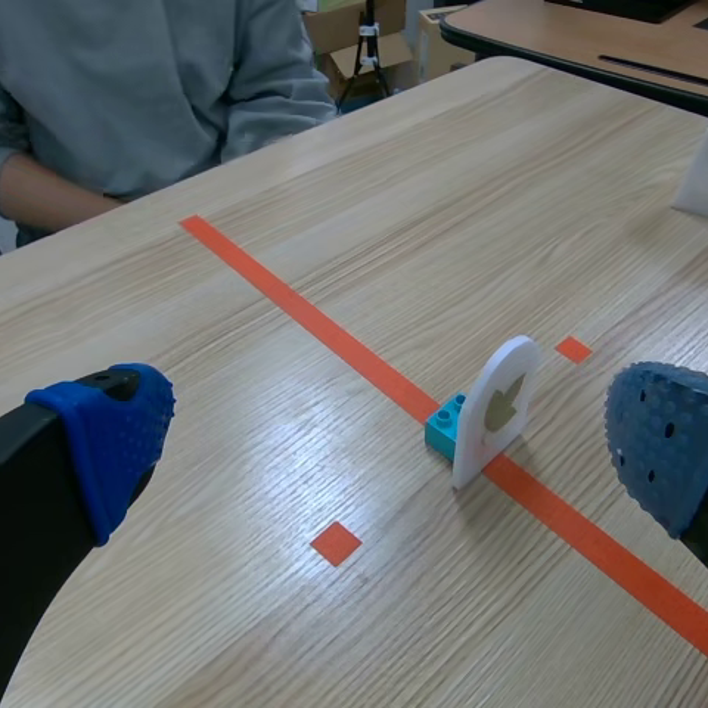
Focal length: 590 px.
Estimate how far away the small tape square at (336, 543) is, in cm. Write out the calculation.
Physical size ≈ 1.9 cm
Endpoints: (324, 531), (349, 556)
Size in pixels = √((349 − 324)² + (556 − 531)²) = 35 px
Depth = focal length × physical size / size in pixels = 590 × 1.9 / 35 = 32.0 cm
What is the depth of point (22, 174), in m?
0.677
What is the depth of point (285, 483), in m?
0.336
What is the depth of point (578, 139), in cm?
61.2
